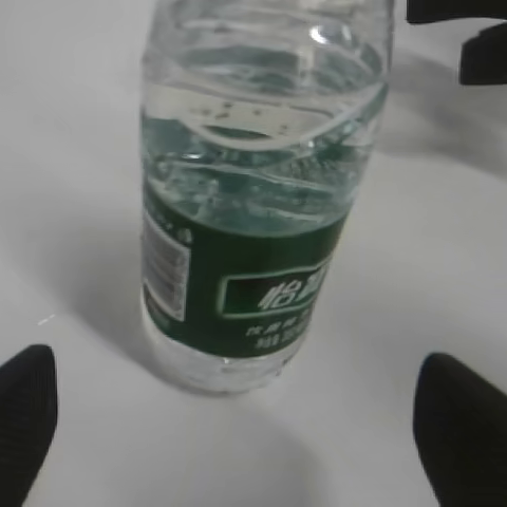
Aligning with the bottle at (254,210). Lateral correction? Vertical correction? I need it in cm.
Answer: Right 0.3 cm, up 3.4 cm
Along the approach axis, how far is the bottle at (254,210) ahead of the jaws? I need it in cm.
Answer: 1.8 cm
